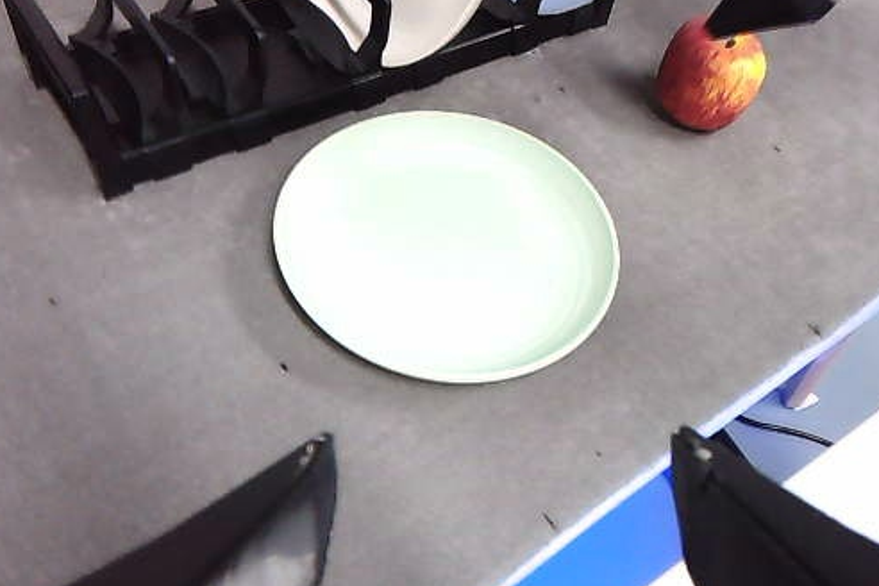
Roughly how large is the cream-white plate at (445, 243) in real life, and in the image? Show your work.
True size: about 20.0 cm
Edges: (274, 247), (617, 247)
Size in the image = 617 - 274 = 343 px
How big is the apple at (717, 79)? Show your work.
True size: about 6.9 cm
Edges: (663, 60), (756, 93)
Size in the image = sqrt((756 - 663)^2 + (93 - 60)^2) = 99 px
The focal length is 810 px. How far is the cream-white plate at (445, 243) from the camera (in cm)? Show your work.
Depth = focal length * true size / size in the image = 810 * 20.0 / 343 = 47.2 cm
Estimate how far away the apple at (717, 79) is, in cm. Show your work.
Depth = focal length * true size / size in the image = 810 * 6.9 / 99 = 56.5 cm
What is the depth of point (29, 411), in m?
0.392
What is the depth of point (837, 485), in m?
0.456
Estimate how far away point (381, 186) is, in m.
0.505
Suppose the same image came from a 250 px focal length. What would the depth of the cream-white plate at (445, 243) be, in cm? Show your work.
Depth = focal length * true size / size in the image = 250 * 20.0 / 343 = 14.6 cm
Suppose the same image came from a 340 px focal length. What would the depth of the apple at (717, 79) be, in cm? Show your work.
Depth = focal length * true size / size in the image = 340 * 6.9 / 99 = 23.7 cm
